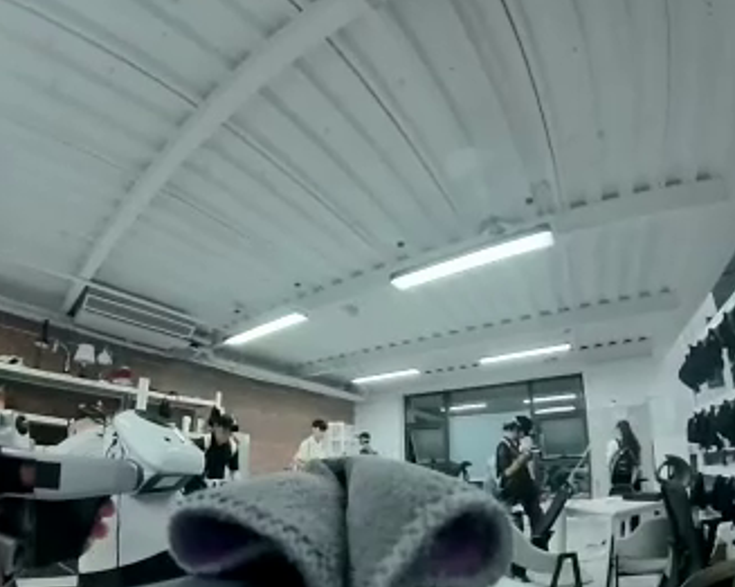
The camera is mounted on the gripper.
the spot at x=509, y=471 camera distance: 2.75m
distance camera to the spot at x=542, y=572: 1.38m
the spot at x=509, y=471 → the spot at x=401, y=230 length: 2.37m
